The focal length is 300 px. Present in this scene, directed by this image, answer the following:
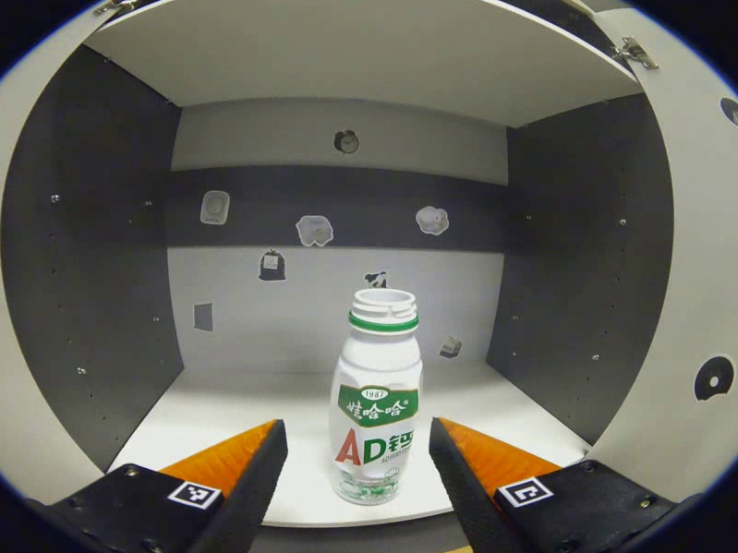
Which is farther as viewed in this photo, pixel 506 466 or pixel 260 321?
pixel 260 321

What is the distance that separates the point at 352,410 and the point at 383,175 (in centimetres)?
32.8

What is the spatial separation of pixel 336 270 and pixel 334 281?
16mm

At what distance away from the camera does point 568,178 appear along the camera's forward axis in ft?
0.929

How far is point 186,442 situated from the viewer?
216 mm

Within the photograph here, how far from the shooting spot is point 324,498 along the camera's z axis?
0.583 ft

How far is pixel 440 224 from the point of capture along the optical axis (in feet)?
1.313

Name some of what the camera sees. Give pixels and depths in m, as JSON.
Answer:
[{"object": "white bottle", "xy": [375, 399], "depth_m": 0.139}, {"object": "cabinet shelf", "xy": [214, 412], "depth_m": 0.282}]

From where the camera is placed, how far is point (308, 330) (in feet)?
1.301

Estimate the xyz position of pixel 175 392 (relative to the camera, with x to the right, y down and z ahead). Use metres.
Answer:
(-0.257, 0.175, 0.302)

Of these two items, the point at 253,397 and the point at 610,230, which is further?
the point at 253,397

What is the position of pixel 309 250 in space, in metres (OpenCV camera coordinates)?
(-0.076, -0.038, 0.373)

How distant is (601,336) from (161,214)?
1.790 ft

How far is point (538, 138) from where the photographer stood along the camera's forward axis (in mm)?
326

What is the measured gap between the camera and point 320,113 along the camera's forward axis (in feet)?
1.105

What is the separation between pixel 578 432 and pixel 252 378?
44.0cm

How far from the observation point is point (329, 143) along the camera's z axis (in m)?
0.349

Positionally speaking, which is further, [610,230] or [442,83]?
[442,83]
